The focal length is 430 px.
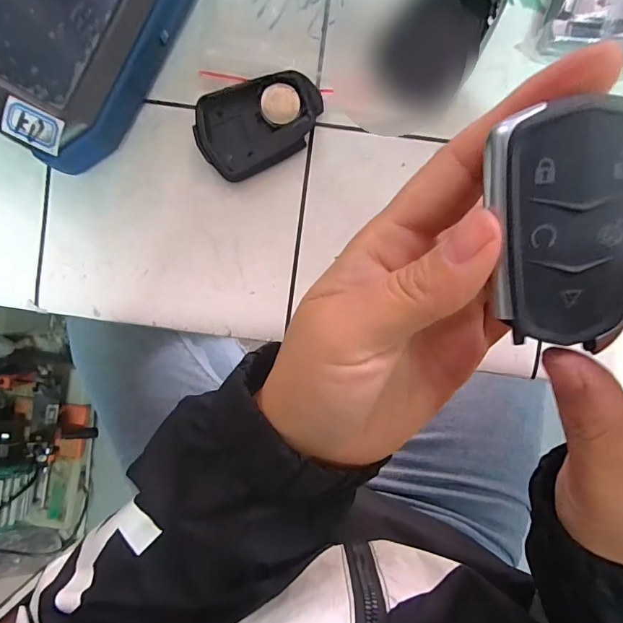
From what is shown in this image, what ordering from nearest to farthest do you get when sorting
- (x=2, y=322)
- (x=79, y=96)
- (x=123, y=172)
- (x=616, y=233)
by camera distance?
(x=616, y=233), (x=79, y=96), (x=123, y=172), (x=2, y=322)

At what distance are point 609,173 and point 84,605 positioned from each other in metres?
0.26

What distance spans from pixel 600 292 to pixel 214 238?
161 millimetres

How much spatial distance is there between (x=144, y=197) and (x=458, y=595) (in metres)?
0.24

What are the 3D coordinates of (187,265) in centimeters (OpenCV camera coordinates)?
(-5.9, -2.1, 21.0)

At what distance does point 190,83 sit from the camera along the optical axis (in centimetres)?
21.0

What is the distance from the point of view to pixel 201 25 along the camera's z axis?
0.20 m

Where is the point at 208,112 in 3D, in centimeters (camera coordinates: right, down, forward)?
(-4.6, -8.9, 20.6)

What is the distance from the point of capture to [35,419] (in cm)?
78.7

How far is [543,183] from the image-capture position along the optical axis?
0.10 m

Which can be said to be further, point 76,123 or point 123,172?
point 123,172

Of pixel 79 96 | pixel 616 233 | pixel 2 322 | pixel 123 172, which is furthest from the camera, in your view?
pixel 2 322

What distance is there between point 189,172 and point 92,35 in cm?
6.0

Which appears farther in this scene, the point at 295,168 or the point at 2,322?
the point at 2,322

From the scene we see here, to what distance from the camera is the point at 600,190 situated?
0.339 ft

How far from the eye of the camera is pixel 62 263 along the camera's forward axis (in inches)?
8.35

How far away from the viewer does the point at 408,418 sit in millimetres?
157

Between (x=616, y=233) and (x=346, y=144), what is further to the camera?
(x=346, y=144)

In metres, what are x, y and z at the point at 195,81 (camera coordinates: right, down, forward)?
(-0.052, -0.104, 0.209)

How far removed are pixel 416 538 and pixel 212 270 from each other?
0.24 metres

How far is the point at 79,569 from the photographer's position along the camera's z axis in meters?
0.21

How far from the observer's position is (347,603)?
0.18 m

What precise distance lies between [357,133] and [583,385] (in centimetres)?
15.0
